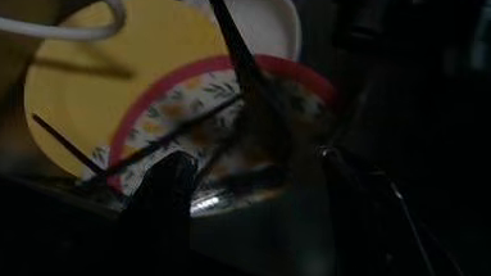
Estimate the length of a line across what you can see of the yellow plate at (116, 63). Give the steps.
Actual span ~ 19.6 cm
Edge pixels: (34, 137), (183, 4)
Span in the image = sqrt((183 - 34)**2 + (137 - 4)**2) = 200 px
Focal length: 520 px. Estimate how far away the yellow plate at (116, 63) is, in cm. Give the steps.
Depth = focal length * actual span / span in the image = 520 * 19.6 / 200 = 51.0 cm
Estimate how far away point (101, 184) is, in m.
0.412
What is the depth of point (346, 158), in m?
0.102
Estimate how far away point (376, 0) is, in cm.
14.0
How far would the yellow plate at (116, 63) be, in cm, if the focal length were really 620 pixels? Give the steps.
Depth = focal length * actual span / span in the image = 620 * 19.6 / 200 = 60.8 cm
